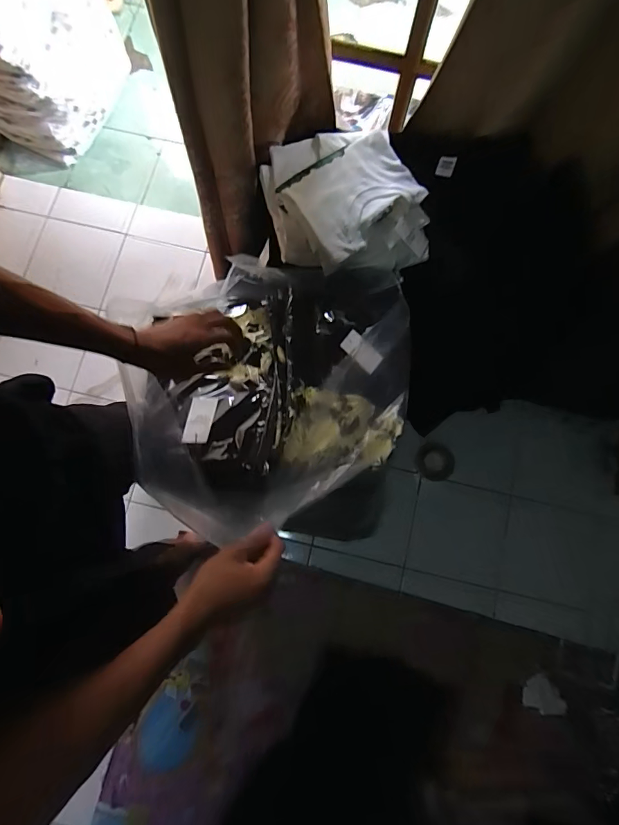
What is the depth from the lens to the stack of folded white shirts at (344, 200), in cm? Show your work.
Edge pixels: (263, 194), (427, 194)
Physical span across the view ≈ 31.3 cm
Span in pixels = 427 - 263 = 164 px
Focal length ≈ 410 px
Depth = focal length · physical span / span in pixels = 410 · 31.3 / 164 = 78.2 cm
